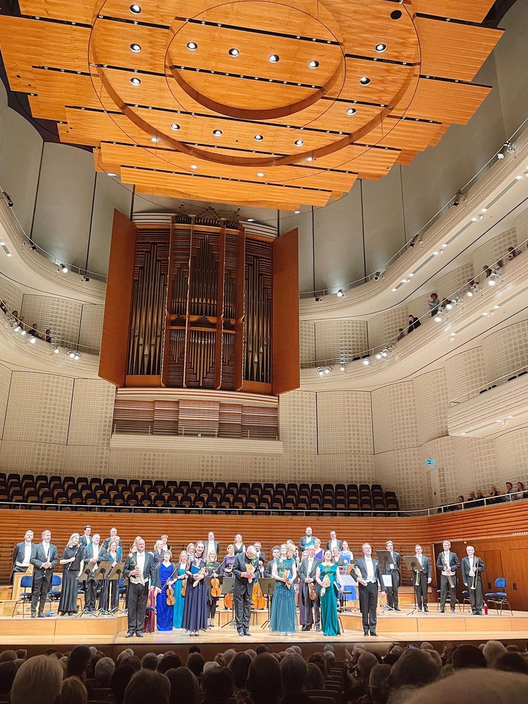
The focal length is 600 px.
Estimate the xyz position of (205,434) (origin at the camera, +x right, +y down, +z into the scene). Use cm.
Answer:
(-197, 280, 2017)

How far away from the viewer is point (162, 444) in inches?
784

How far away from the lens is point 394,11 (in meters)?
10.9

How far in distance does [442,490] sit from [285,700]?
17.1m

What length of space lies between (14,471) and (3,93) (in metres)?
11.7

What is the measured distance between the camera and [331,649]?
6.03m

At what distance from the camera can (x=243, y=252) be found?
2143 cm

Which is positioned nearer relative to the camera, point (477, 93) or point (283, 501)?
point (477, 93)

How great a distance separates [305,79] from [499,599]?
13.5 meters

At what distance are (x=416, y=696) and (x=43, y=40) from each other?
44.0 ft

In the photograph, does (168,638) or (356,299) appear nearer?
(168,638)

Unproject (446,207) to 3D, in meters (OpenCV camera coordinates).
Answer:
(5.43, -4.32, 17.96)

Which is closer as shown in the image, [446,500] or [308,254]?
[446,500]

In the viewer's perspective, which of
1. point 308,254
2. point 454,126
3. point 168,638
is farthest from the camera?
point 308,254

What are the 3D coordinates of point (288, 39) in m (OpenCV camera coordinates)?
(0.47, -6.00, 11.54)

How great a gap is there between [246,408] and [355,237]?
24.7 ft

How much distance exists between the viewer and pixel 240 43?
458 inches

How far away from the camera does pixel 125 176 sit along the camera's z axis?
1615 cm

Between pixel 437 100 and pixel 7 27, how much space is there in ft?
29.0

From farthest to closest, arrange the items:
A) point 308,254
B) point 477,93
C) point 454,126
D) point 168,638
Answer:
point 308,254 > point 454,126 > point 477,93 > point 168,638

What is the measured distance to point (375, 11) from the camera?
35.8 feet

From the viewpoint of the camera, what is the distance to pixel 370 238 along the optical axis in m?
21.9

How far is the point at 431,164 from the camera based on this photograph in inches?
778
